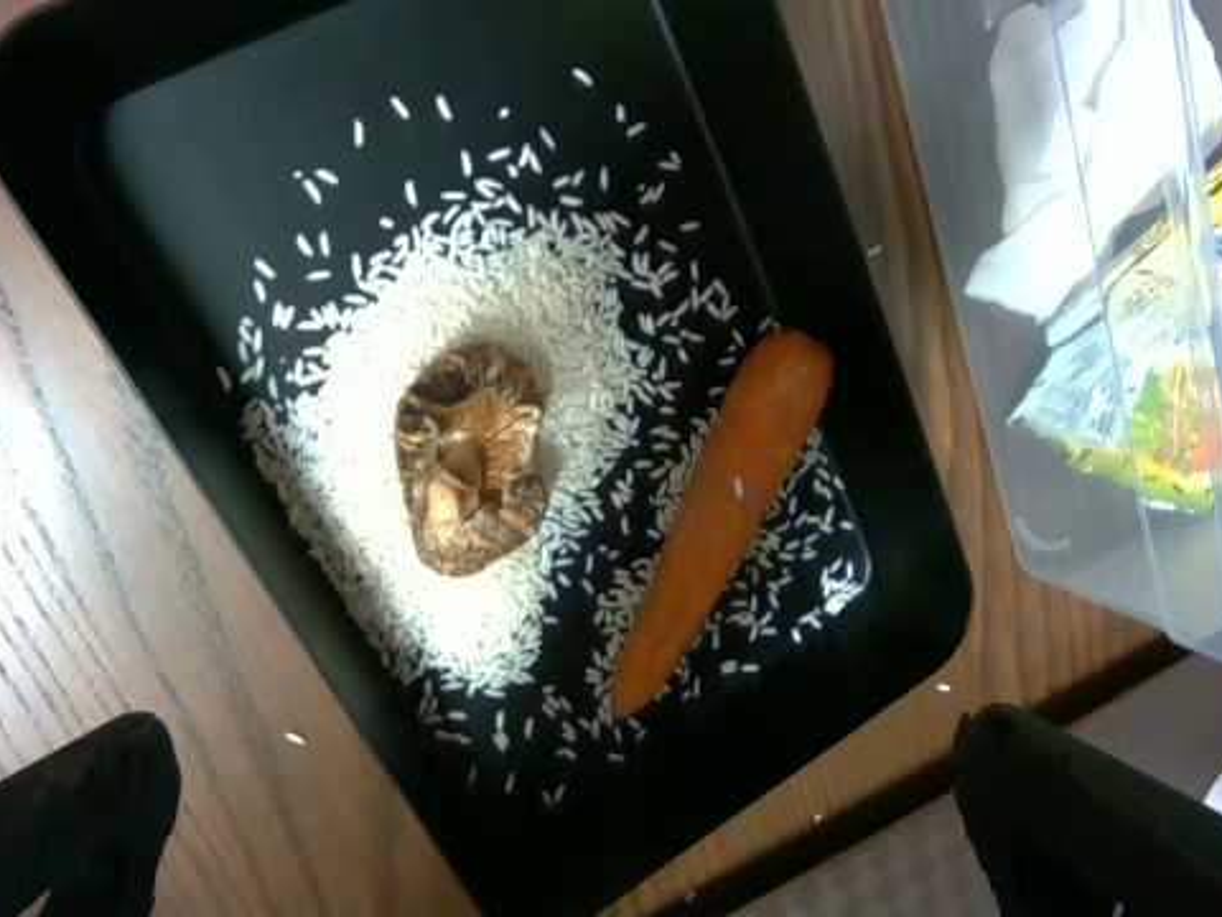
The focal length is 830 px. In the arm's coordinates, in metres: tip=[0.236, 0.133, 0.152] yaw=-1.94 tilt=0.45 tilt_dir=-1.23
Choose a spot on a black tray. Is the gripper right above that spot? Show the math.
Black tray: pixel (696, 59)
Going straight down, the gripper lands at: (378, 487)
Gap right in the picture ~ 0.095 m
Gap up in the picture ~ 0.127 m
Picture right, in the arm's axes = (cos(yaw), sin(yaw)) = (cos(-1.94), sin(-1.94)) = (-0.361, -0.933)
Picture up, in the arm's axes = (-sin(yaw), cos(yaw)) = (0.933, -0.361)
Move = gap right * picture right + gap up * picture up = 0.095 * (-0.361, -0.933) + 0.127 * (0.933, -0.361) = (0.084, -0.134) m
Target = tip + move = (0.236, 0.133) + (0.084, -0.134) = (0.320, -0.001) m
Length of the move = sqrt(0.084**2 + (-0.134)**2) = 0.158 m
Lined up (within 0.02 m)? 0.158 >= 0.02, so no
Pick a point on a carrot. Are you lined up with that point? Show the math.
Carrot: pixel (785, 378)
Going straight down, the gripper lands at: (378, 487)
Gap right in the picture ~ 0.118 m
Gap up in the picture ~ 0.033 m
Picture right, in the arm's axes = (cos(yaw), sin(yaw)) = (cos(-1.94), sin(-1.94)) = (-0.361, -0.933)
Picture up, in the arm's axes = (-sin(yaw), cos(yaw)) = (0.933, -0.361)
Move = gap right * picture right + gap up * picture up = 0.118 * (-0.361, -0.933) + 0.033 * (0.933, -0.361) = (-0.012, -0.122) m
Target = tip + move = (0.236, 0.133) + (-0.012, -0.122) = (0.224, 0.011) m
Length of the move = sqrt((-0.012)**2 + (-0.122)**2) = 0.123 m
Lined up (within 0.02 m)? 0.123 >= 0.02, so no
